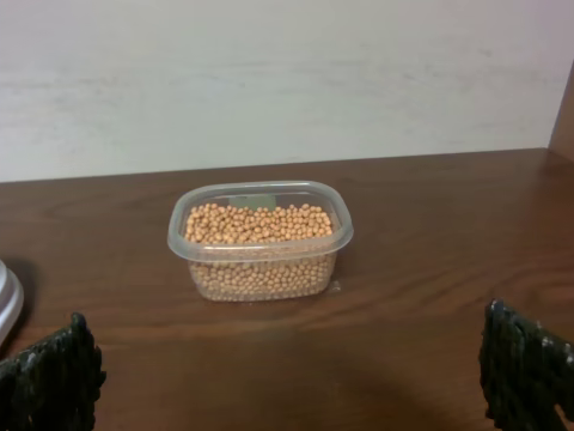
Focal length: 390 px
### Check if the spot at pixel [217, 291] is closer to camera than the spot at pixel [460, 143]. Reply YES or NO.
YES

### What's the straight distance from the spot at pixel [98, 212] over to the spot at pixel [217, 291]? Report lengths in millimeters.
252 millimetres

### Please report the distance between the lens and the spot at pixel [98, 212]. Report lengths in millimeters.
501 millimetres

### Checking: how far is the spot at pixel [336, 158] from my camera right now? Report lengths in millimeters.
645 millimetres

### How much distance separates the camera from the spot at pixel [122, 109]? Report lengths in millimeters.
556 millimetres

